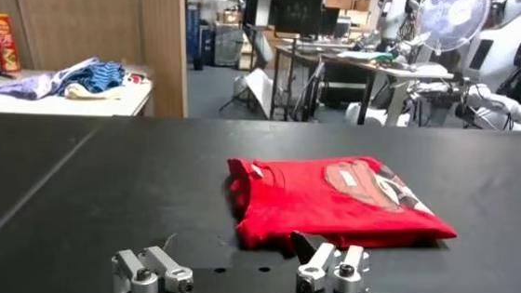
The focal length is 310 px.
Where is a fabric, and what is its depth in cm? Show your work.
Pixel: (341, 199)
Endpoints: (234, 204), (419, 201)
Size in pixels = √((419 − 234)² + (204 − 201)²) = 185 px
Actual size ≈ 25.9 cm
Distance from the camera = focal length × actual size / size in pixels = 310 × 25.9 / 185 = 43.4 cm
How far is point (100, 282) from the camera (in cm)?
30.4
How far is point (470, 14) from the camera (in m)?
1.489
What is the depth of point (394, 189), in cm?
44.7
